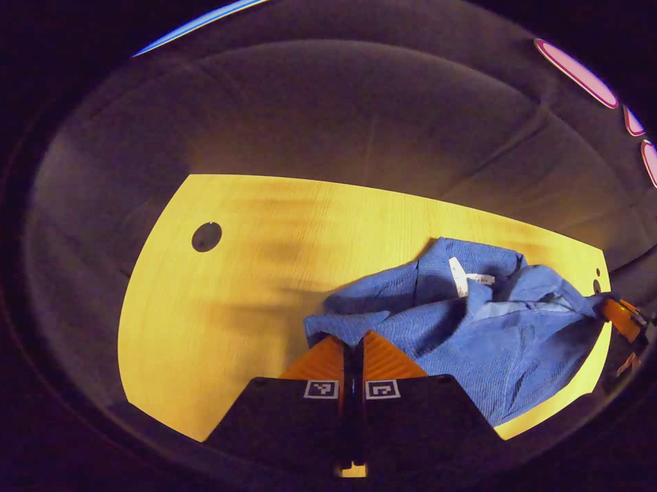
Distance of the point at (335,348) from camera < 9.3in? Yes
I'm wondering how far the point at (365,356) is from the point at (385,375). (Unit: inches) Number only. 0.7
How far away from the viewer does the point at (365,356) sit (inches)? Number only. 3.7
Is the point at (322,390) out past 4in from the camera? No
